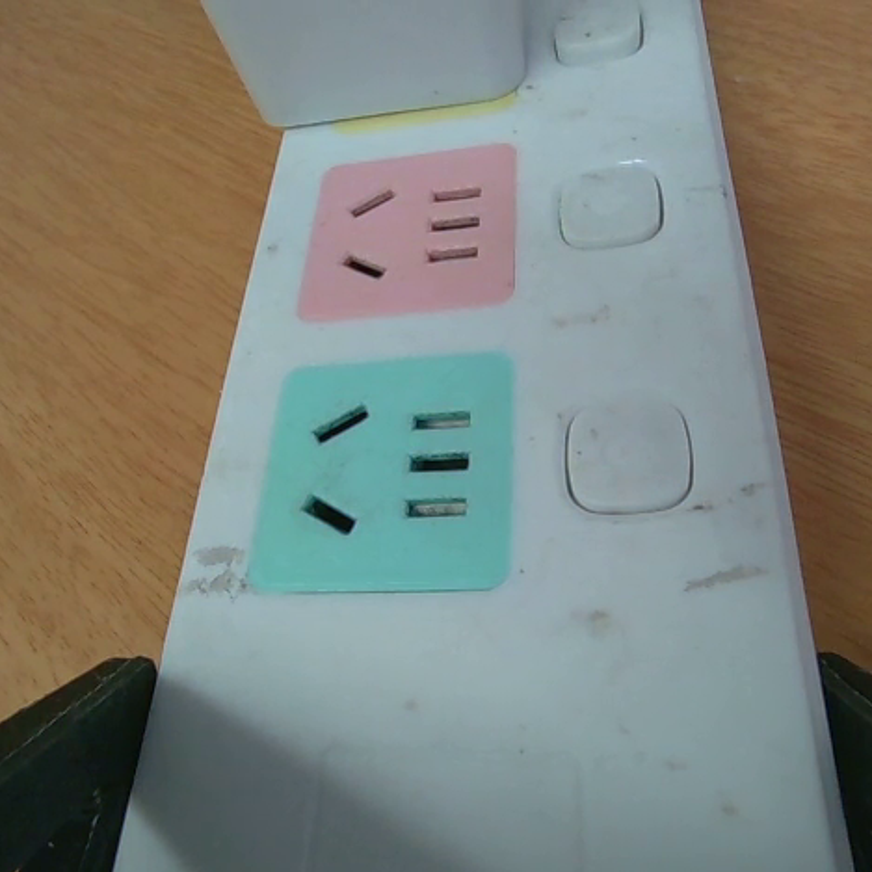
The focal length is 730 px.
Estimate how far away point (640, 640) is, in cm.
7.7
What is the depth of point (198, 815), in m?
0.078
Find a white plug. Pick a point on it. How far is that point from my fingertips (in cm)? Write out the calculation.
Where the fingertips would meet: pixel (467, 699), depth ≈ 9.5 cm
White plug: pixel (317, 60), depth ≈ 12.0 cm
Ahead = object depth − fingertip depth = 12.0 − 9.5 = 2.5 cm
Right of the fingertips ≈ -2.5 cm
Down from the fingertips ≈ -9.7 cm
Total distance = √(ahead² + right² + down²) = √(2.5² + (-2.5)² + (-9.7)²) = 10.3 cm
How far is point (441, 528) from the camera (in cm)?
8.9
